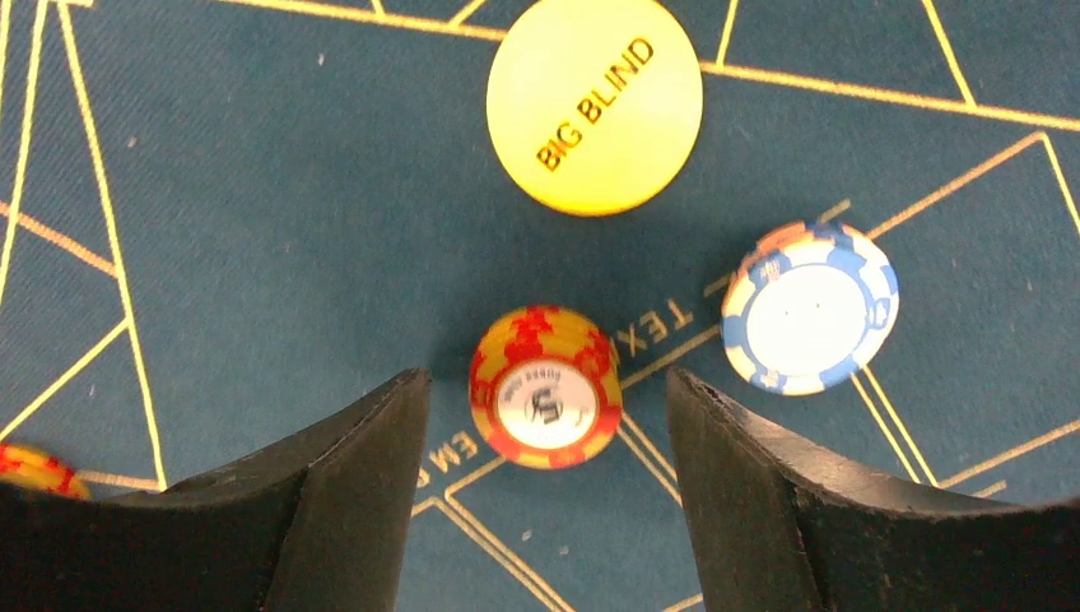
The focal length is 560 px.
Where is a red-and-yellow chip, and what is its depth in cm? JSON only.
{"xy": [545, 392], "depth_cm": 14.1}
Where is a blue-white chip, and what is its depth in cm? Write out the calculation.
Pixel: (811, 302)
Endpoints: (732, 365), (887, 257)
Span in pixels = √((887 − 732)² + (365 − 257)²) = 189 px
True span ≈ 4.3 cm
Depth = focal length × true span / span in pixels = 560 × 4.3 / 189 = 12.7 cm
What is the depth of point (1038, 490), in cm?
16.9
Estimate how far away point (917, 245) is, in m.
0.138
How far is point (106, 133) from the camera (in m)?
0.131
